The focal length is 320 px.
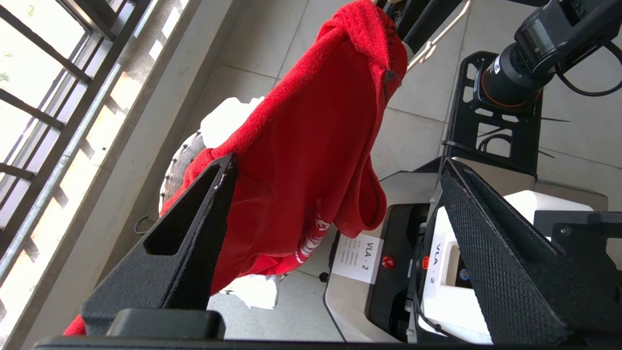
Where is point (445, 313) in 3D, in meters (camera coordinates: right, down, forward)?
(0.175, 0.174, 0.410)

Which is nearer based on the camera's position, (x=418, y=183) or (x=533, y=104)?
(x=533, y=104)

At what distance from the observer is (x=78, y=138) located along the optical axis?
78.2cm

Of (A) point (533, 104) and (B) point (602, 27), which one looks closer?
(B) point (602, 27)

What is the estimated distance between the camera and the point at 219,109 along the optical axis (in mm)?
701

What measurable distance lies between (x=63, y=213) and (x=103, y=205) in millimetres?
93

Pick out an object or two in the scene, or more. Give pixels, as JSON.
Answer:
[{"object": "red cloth", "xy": [311, 146]}]

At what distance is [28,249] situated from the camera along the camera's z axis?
0.715 metres

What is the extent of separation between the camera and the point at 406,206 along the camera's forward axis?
0.747 m

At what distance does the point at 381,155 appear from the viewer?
104.5 cm

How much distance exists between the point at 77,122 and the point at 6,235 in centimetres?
28.9

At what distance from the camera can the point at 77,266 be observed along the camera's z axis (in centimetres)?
79.3

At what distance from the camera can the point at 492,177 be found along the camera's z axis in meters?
0.530

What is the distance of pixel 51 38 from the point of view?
0.726 m

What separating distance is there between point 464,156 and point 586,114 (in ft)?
2.734

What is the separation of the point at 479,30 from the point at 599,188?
2.204 ft

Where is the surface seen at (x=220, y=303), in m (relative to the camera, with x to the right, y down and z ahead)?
(-0.272, 0.370, 0.940)

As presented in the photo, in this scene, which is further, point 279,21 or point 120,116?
point 279,21
